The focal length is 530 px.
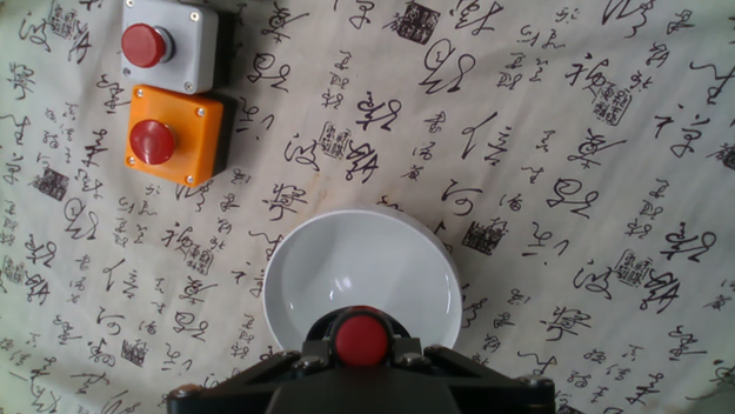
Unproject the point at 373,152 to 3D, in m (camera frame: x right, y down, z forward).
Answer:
(0.006, -0.053, 0.515)

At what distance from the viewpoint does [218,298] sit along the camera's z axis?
60.0 cm

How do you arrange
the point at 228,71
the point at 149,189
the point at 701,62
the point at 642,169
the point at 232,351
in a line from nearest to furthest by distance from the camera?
the point at 701,62, the point at 642,169, the point at 228,71, the point at 149,189, the point at 232,351

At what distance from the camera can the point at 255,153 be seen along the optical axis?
1.768 feet

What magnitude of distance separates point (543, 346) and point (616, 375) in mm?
76

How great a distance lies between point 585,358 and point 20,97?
0.65m

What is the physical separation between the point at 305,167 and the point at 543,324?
0.29 meters

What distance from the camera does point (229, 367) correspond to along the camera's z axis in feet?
2.05

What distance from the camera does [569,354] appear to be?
0.54 m

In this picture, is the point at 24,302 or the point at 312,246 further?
the point at 24,302

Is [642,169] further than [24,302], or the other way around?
[24,302]

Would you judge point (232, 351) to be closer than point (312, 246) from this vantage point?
No

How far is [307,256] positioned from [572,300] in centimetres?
26.2

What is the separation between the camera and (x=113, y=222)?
0.59 metres

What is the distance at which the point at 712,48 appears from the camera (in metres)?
0.43

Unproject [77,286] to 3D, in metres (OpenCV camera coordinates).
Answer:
(-0.342, 0.093, 0.631)

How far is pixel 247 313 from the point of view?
599 millimetres

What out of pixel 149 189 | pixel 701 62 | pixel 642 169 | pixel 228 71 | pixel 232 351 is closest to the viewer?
pixel 701 62

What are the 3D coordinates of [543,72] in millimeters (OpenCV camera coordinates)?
(154, -118, 463)

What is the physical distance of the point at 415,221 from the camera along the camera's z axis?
1.546ft

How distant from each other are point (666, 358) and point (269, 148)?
441 millimetres

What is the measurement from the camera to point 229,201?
1.840 ft

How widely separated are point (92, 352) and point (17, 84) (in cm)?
32.3
